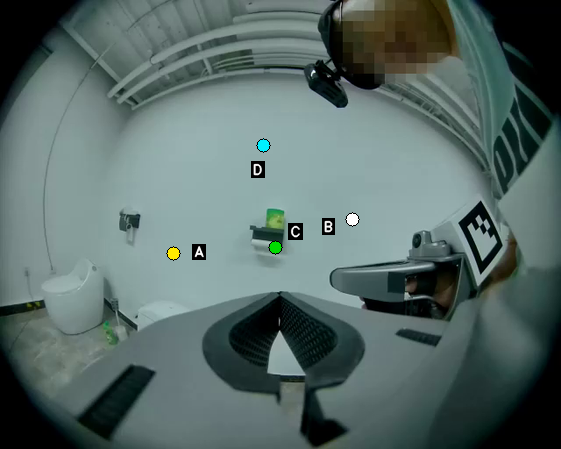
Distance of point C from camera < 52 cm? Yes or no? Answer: No.
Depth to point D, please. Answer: Roughly 76.8 cm.
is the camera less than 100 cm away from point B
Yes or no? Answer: Yes.
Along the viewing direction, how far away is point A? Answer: Roughly 73.1 cm from the viewpoint.
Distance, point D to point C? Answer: It's about 63.9 cm.
